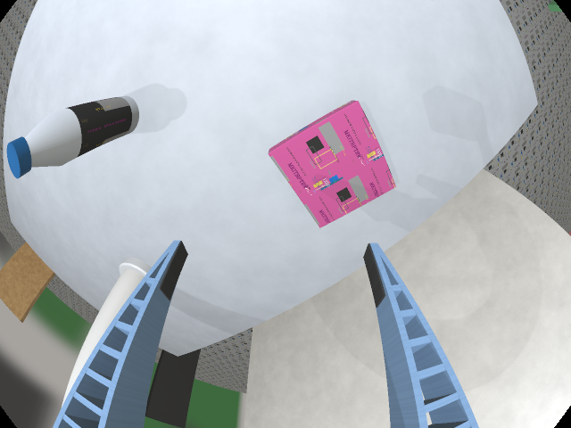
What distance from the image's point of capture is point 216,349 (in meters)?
2.12

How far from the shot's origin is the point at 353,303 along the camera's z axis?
26.39 inches

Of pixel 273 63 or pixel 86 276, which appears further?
pixel 86 276

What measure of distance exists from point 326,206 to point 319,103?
0.379ft

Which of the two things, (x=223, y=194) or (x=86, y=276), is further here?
(x=86, y=276)

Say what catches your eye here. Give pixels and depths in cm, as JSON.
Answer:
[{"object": "bottle", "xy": [72, 134], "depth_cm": 10.6}, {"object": "box", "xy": [335, 163], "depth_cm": 21.7}]

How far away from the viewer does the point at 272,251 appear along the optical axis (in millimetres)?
309

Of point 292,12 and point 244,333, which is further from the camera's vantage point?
point 244,333

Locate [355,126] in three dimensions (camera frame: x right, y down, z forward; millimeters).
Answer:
(71, -88, 195)

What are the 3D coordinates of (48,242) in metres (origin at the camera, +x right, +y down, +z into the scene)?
(-0.655, 0.080, 0.323)

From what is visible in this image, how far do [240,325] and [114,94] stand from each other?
490 millimetres

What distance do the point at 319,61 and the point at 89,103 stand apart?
0.24m

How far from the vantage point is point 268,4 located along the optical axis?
14.3cm

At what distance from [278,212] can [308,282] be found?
14.5 cm

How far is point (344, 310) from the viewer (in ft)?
2.22

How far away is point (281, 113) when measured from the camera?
21.0 centimetres

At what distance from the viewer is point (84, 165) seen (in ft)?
0.74

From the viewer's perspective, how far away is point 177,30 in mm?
151
